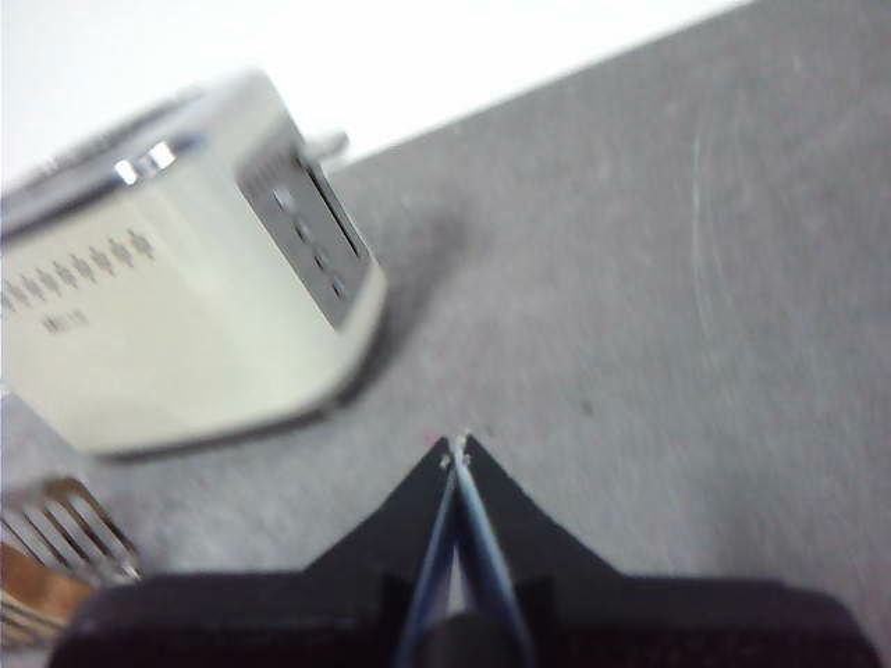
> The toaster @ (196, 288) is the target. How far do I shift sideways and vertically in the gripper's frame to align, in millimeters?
left: 138 millimeters, down: 27 millimeters
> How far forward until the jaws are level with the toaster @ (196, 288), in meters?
about 0.216 meters
